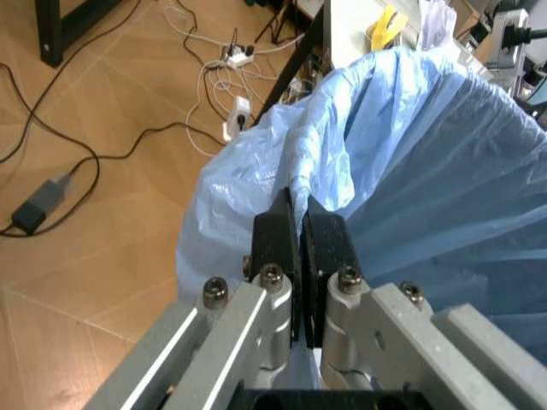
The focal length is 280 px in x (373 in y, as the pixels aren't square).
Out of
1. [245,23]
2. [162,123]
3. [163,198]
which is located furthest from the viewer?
[245,23]

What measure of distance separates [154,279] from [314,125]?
84.6cm

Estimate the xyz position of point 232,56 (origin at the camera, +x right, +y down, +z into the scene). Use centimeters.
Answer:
(-23.4, -64.9, 161.0)

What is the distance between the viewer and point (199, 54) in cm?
151.2

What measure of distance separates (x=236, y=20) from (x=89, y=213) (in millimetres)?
1463

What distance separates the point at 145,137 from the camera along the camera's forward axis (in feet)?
3.575

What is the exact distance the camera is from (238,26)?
6.147ft

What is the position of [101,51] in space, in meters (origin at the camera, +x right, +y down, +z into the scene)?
(-0.737, -0.495, 1.180)

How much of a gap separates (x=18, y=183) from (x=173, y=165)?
0.465m

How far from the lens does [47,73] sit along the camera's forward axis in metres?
1.007

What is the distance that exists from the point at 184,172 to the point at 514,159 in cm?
105.1

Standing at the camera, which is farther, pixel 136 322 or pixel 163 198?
pixel 163 198

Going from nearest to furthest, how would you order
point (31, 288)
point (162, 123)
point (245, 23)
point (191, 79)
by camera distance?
point (31, 288) < point (162, 123) < point (191, 79) < point (245, 23)

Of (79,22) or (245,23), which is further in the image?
(245,23)

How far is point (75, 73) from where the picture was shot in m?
1.066

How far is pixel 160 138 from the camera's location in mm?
1122

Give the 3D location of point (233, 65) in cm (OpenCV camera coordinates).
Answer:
(-22.4, -61.3, 161.3)

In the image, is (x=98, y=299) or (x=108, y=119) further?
(x=108, y=119)

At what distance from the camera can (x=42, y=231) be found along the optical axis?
0.772 metres

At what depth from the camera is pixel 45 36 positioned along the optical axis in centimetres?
95.9

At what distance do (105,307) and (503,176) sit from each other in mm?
880

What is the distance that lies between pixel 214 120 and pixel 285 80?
0.438m

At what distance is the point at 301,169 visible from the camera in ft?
0.415
